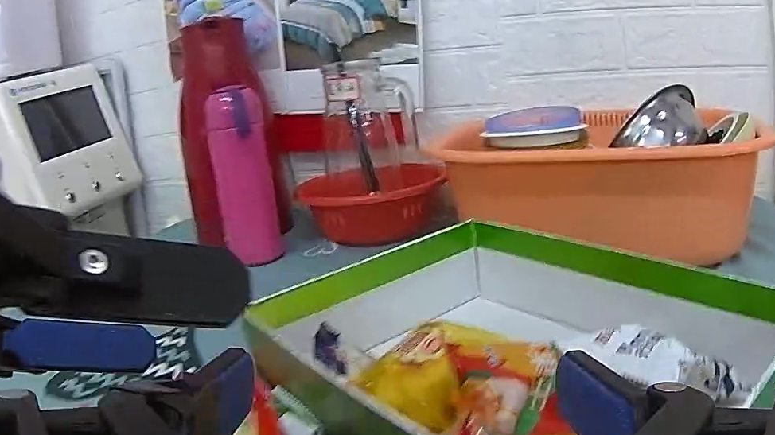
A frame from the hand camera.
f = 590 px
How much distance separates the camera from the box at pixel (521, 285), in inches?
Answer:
16.2
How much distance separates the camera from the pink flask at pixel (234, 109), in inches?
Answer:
22.0
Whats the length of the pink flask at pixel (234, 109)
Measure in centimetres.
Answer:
18.8
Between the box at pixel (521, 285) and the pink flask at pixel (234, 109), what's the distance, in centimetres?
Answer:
32.9
